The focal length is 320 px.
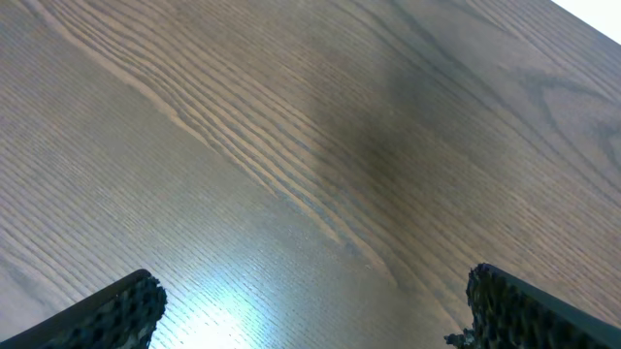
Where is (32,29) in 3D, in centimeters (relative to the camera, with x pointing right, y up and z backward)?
(-27.6, 14.4, -30.8)

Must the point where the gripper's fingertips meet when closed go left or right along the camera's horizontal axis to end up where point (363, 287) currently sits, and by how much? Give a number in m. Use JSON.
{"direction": "right", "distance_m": 0.046}

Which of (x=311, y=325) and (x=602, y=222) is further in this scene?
(x=602, y=222)

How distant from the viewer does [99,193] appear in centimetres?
28.5

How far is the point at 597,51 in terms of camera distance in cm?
33.5

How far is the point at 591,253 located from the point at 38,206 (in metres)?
0.52

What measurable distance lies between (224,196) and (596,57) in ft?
1.36

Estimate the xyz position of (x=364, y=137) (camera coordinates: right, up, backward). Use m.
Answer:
(0.050, 0.037, -0.307)

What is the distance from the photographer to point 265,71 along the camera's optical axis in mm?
312

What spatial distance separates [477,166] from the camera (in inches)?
12.14

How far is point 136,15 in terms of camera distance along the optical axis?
0.32 meters

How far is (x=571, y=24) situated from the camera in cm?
33.9

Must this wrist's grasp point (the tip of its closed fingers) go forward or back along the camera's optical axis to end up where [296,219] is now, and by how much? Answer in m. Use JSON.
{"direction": "forward", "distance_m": 0.195}

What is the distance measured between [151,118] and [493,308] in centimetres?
30.9

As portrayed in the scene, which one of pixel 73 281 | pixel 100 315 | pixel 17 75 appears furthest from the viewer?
pixel 17 75

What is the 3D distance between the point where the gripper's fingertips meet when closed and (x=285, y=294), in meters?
0.20

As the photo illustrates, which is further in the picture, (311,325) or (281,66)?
(281,66)

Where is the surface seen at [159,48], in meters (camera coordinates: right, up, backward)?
(-0.152, 0.125, -0.310)

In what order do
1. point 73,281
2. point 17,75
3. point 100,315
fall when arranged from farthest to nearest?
point 17,75 > point 73,281 > point 100,315

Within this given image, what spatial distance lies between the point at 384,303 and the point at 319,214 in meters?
0.10

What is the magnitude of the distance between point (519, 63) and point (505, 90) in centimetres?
3.6

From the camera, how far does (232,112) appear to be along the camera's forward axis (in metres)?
0.30

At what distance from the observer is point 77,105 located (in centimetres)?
29.7

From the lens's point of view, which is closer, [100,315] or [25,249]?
[100,315]

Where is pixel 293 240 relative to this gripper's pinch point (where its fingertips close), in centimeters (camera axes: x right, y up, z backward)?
(-1.7, -2.6, -19.2)

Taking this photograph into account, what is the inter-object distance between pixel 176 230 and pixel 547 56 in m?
0.42

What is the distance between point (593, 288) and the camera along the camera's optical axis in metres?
0.29
